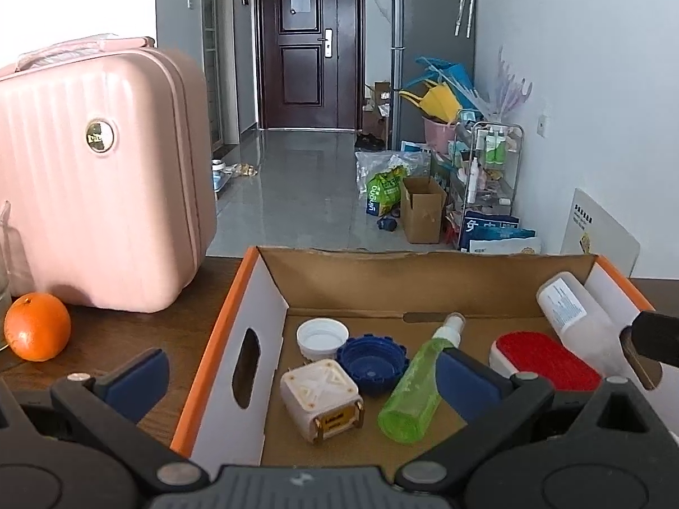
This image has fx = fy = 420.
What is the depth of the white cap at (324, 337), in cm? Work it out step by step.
True span ≈ 4.1 cm
Edges: (297, 342), (348, 334)
Span in pixels = √((348 - 297)² + (342 - 334)²) = 52 px
Distance = focal length × true span / span in pixels = 420 × 4.1 / 52 = 33.1 cm
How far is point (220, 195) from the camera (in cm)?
285.1
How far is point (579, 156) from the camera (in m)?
1.17
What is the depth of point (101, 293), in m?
0.36
